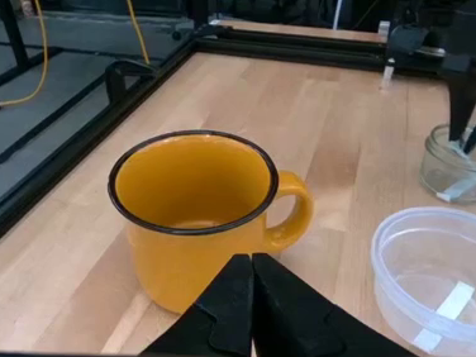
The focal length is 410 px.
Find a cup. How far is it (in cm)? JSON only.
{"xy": [198, 182], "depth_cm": 32.4}
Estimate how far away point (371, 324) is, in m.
0.289
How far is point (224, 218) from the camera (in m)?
0.338
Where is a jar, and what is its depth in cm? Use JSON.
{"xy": [462, 176], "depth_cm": 36.7}
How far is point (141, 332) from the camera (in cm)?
28.9
